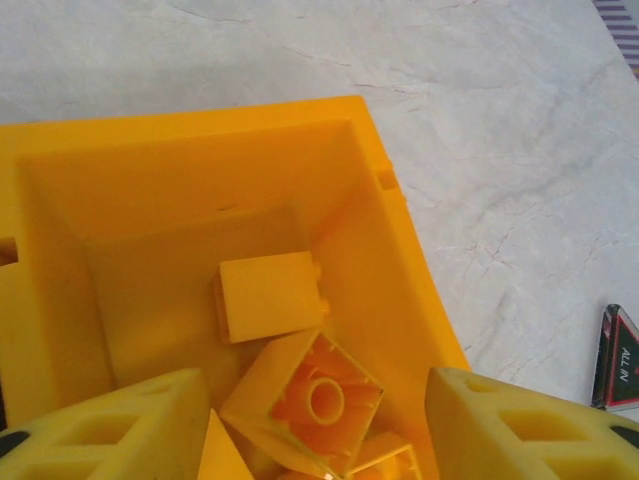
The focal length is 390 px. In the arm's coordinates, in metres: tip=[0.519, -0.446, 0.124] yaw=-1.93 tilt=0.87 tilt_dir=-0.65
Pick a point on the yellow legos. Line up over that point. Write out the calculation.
Yellow legos: pixel (269, 295)
Going straight down, the gripper lands at: (274, 390)
Offset right in the image ≈ -0.001 m
Offset up in the image ≈ 0.036 m
Image right, in the arm's axes = (cos(yaw), sin(yaw)) = (cos(-1.93), sin(-1.93)) = (-0.352, -0.936)
Image up, in the arm's axes = (-sin(yaw), cos(yaw)) = (0.936, -0.352)
Move = offset right * image right + offset up * image up = -0.001 * (-0.352, -0.936) + 0.036 * (0.936, -0.352) = (0.034, -0.012) m
Target = tip + move = (0.519, -0.446) + (0.034, -0.012) = (0.553, -0.458) m
Distance to move = sqrt(0.034^2 + (-0.012)^2) = 0.036 m
Lined up before moving (within 0.02 m)? 0.036 >= 0.02, so no
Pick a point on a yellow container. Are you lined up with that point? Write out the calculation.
Yellow container: pixel (60, 161)
Going straight down, the gripper lands at: (274, 390)
Offset right in the image ≈ -0.071 m
Offset up in the image ≈ 0.062 m
Image right, in the arm's axes = (cos(yaw), sin(yaw)) = (cos(-1.93), sin(-1.93)) = (-0.352, -0.936)
Image up, in the arm's axes = (-sin(yaw), cos(yaw)) = (0.936, -0.352)
Move = offset right * image right + offset up * image up = -0.071 * (-0.352, -0.936) + 0.062 * (0.936, -0.352) = (0.083, 0.045) m
Target = tip + move = (0.519, -0.446) + (0.083, 0.045) = (0.602, -0.401) m
Distance to move = sqrt(0.083^2 + 0.045^2) = 0.094 m
Lined up (within 0.02 m)? 0.094 >= 0.02, so no
